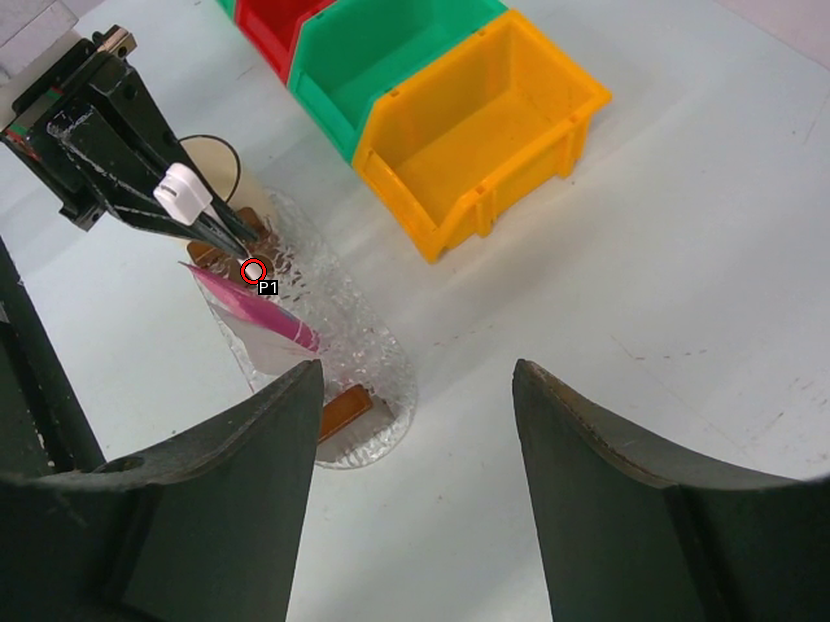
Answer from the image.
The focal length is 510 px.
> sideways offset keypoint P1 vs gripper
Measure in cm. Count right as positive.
-11
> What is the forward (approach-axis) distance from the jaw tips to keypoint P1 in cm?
16
